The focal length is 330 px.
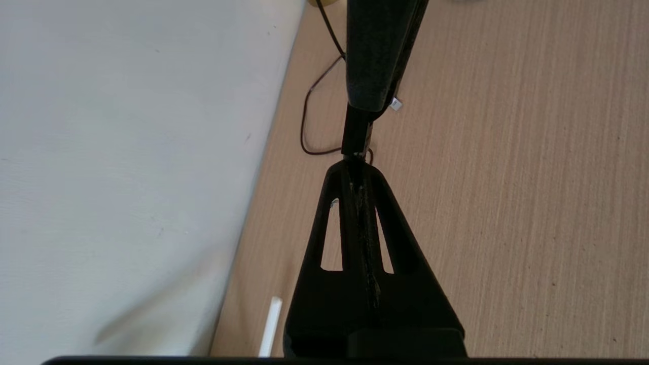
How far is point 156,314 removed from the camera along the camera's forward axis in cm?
41.3

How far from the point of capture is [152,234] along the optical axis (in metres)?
0.404

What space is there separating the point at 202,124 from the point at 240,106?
0.220 ft

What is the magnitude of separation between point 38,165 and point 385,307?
39.1 centimetres

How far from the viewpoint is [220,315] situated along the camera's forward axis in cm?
46.4

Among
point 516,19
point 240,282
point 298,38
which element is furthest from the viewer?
point 298,38

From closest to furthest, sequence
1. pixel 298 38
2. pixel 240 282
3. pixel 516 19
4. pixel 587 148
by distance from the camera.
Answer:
pixel 587 148
pixel 516 19
pixel 240 282
pixel 298 38

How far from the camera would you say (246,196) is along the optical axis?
498 millimetres

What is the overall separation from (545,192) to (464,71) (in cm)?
14.7

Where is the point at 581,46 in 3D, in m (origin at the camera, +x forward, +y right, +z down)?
(0.274, 0.214, -0.119)

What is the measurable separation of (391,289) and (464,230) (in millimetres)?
241

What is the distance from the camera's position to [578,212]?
244mm

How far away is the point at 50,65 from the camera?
1.072 ft

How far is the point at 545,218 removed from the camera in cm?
25.6

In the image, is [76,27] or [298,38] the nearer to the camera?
[76,27]

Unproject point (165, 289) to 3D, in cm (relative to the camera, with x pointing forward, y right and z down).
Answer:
(42.0, -20.3, 12.8)

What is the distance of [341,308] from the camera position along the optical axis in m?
0.073

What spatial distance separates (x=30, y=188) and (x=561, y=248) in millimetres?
471

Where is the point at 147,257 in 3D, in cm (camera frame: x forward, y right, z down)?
(40.2, -21.6, 8.4)

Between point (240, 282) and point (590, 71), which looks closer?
point (590, 71)

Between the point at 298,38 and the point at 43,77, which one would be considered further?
the point at 298,38

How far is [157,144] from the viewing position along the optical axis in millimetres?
403

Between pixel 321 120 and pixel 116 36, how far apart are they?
254mm
